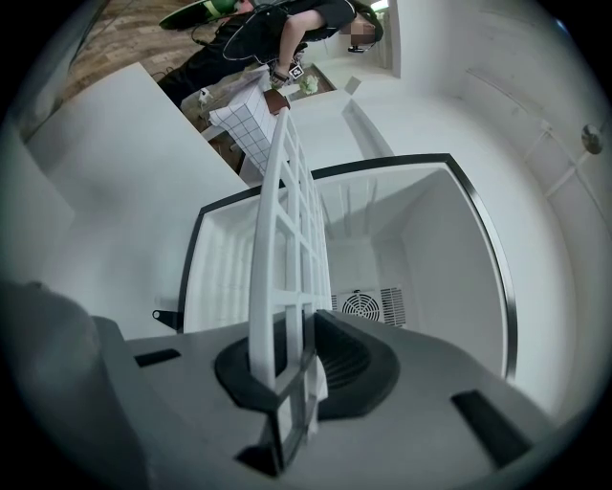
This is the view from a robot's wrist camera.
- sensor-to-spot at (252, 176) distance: 1396 millimeters
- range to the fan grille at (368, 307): 283 millimeters
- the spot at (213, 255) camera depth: 244 millimeters
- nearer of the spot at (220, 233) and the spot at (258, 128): the spot at (220, 233)
